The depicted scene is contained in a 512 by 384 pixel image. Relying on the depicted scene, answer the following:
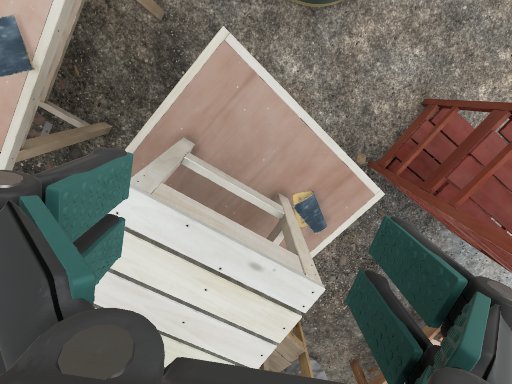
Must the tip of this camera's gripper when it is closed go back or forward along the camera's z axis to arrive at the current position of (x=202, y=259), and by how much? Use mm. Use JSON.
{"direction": "forward", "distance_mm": 287}

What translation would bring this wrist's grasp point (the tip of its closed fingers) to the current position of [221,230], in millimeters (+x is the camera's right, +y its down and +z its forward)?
(-50, 39, 291)

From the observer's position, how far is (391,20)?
124.5 centimetres

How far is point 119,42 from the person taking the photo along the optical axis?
123.3cm

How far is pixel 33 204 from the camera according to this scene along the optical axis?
0.061 m

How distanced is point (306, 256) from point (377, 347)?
1.356ft

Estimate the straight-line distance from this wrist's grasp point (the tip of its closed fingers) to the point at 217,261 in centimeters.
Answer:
30.7

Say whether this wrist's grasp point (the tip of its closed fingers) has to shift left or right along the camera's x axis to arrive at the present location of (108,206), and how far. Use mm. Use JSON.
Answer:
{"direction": "left", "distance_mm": 52}

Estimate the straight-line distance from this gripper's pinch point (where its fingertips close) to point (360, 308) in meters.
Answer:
0.061

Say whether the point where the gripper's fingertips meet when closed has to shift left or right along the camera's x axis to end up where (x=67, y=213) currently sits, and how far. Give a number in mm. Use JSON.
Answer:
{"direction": "left", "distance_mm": 49}

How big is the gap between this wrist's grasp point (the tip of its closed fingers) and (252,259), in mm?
302

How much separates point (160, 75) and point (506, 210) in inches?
60.49

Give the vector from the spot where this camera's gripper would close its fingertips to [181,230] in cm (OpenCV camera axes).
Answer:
(-10.5, 3.5, 26.9)

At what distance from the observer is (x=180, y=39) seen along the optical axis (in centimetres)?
123.8

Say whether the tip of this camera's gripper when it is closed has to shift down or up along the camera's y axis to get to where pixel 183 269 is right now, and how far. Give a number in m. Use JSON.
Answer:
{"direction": "down", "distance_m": 0.098}

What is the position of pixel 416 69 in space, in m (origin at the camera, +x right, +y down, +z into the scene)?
(0.770, -0.588, 1.321)

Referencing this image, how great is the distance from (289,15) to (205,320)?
4.195 ft

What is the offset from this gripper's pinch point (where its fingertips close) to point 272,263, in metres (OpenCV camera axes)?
(0.027, 0.090, 0.294)

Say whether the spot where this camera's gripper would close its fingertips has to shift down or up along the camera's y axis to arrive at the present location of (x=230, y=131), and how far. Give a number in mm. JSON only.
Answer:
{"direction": "up", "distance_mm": 183}

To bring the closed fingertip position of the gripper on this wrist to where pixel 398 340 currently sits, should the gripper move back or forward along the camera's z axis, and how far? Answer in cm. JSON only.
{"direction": "back", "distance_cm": 2.7}
